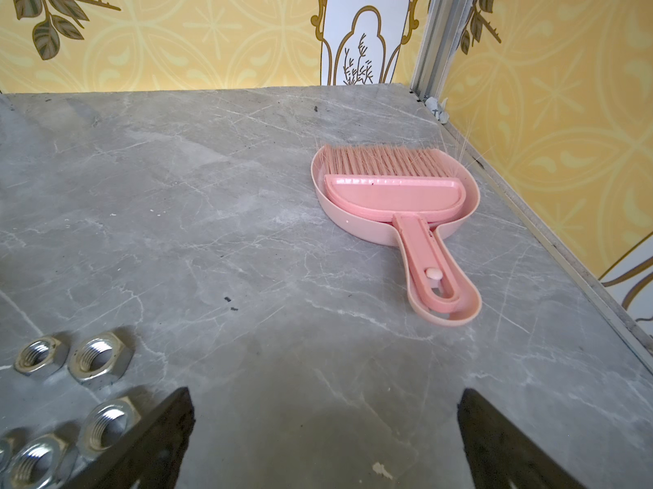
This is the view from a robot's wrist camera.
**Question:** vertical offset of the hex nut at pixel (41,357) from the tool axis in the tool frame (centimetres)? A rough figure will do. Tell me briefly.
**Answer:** It's 3 cm down in the gripper's frame.

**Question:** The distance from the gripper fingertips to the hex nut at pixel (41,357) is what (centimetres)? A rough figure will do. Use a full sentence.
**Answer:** From the fingertips, the distance to the hex nut at pixel (41,357) comes to 17 cm.

